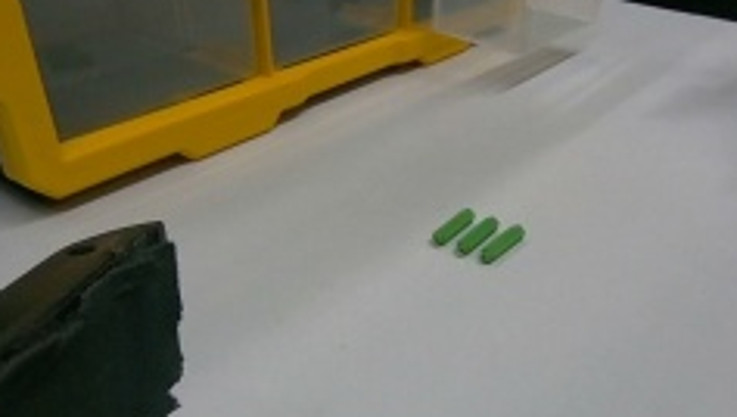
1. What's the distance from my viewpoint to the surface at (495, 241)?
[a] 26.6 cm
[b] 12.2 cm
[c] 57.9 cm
a
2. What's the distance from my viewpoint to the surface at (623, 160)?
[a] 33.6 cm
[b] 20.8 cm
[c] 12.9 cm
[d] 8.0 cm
a
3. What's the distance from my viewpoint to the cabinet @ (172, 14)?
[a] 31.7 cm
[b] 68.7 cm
a
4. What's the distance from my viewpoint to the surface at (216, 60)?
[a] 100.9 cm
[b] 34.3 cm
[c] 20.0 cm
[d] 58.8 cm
b
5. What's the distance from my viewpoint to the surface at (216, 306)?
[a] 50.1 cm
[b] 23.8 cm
b
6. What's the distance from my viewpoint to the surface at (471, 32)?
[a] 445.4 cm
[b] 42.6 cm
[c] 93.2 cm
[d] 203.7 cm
b
